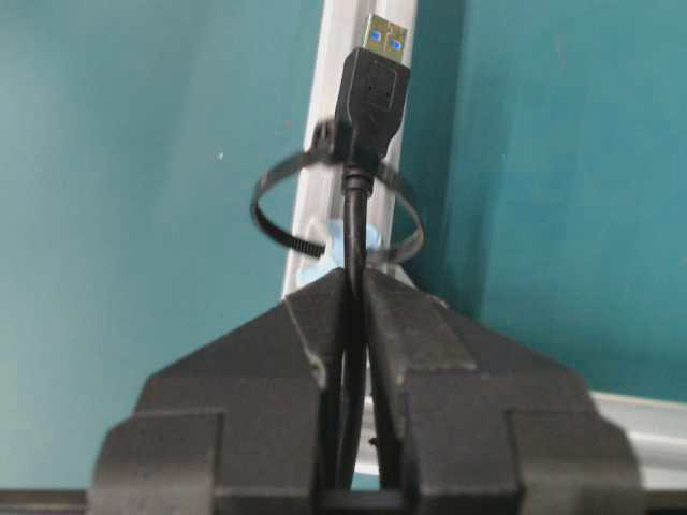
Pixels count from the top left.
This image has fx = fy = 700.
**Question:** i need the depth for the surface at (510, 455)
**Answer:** Close to 7.8 cm.

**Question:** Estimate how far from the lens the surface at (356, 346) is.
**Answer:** Its depth is about 13.5 cm.

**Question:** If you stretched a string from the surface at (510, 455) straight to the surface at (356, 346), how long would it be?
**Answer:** The distance is about 5.9 cm.

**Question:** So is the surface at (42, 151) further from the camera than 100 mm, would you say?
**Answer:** yes

